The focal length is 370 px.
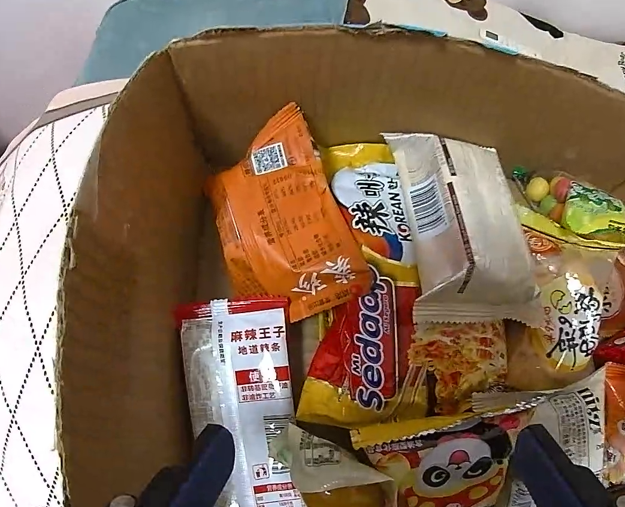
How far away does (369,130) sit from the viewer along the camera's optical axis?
202 mm

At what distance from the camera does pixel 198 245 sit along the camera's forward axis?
20.9 cm

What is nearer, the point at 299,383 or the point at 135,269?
the point at 135,269

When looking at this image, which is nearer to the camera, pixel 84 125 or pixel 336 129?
pixel 336 129

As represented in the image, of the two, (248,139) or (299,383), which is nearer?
(299,383)

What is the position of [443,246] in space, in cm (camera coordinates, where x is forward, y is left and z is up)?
(15.6, -5.8, 0.4)

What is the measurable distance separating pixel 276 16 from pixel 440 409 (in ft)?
2.774

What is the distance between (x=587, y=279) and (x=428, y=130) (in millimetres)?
124

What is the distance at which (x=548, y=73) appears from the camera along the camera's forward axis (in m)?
0.144

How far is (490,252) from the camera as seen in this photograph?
14.6 centimetres

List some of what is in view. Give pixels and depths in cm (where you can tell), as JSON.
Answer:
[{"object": "white quilted bed cover", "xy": [11, 300]}, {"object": "cardboard box", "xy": [130, 251], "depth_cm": 14.2}, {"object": "panda snack bag", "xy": [447, 473], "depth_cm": 11.7}, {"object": "orange packet", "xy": [281, 215], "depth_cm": 17.2}, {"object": "yellow Sedaap noodle pack", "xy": [371, 336], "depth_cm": 15.6}, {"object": "white wrapper", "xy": [465, 228], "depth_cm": 14.9}]

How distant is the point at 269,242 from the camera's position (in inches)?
6.68

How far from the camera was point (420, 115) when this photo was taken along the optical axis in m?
0.189

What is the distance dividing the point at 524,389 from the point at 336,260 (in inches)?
4.74

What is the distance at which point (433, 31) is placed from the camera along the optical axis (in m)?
0.138

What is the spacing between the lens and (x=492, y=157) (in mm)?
180

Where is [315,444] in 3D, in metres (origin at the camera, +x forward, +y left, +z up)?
(0.137, 0.001, -0.078)

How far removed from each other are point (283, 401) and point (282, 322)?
0.038 metres
